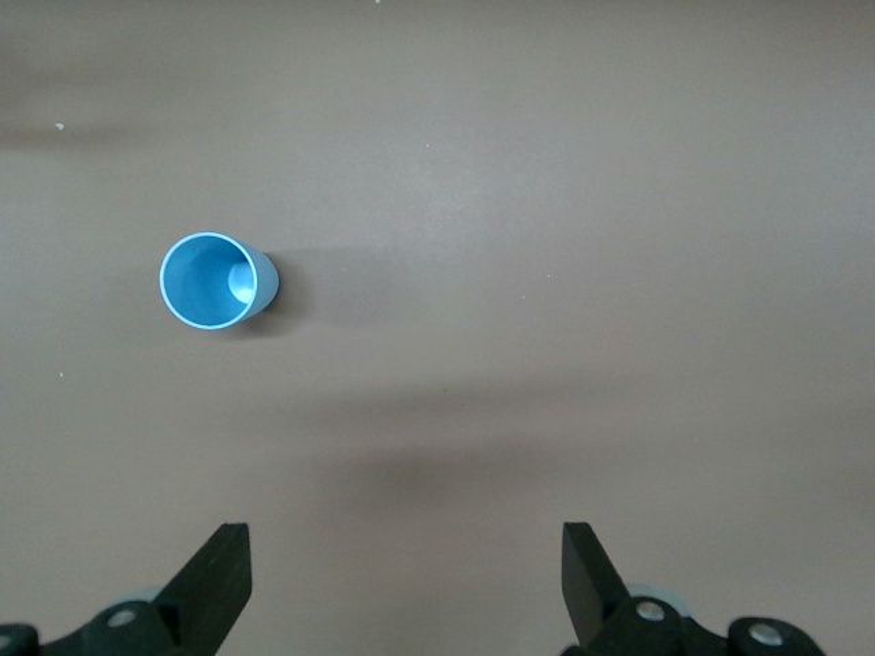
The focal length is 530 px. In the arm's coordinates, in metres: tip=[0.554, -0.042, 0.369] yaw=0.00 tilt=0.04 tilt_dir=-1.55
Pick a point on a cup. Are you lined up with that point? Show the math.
Cup: at (220, 280)
Spot straight below the gripper: (431, 346)
Offset right in the picture ≈ -0.203 m
Offset up in the picture ≈ 0.072 m
Picture right, in the arm's axes = (cos(yaw), sin(yaw)) = (cos(0.00), sin(0.00)) = (1.000, 0.000)
Picture up, in the arm's axes = (-sin(yaw), cos(yaw)) = (0.000, 1.000)
Move = offset right × picture right + offset up × picture up = -0.203 × (1.000, 0.000) + 0.072 × (0.000, 1.000) = (-0.203, 0.072) m
Goal = tip + move = (0.554, -0.042) + (-0.203, 0.072) = (0.351, 0.030) m
Distance to move = √((-0.203)² + 0.072²) = 0.215 m
Lined up (within 0.02 m)? 0.215 ≥ 0.02, so no
